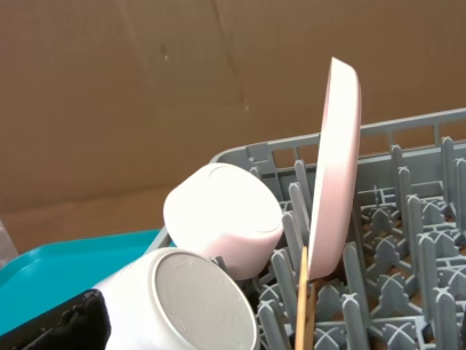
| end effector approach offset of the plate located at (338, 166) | 142 mm. |
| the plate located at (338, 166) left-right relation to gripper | Right. |
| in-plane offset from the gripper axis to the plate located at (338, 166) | Right 34 mm and down 21 mm. |
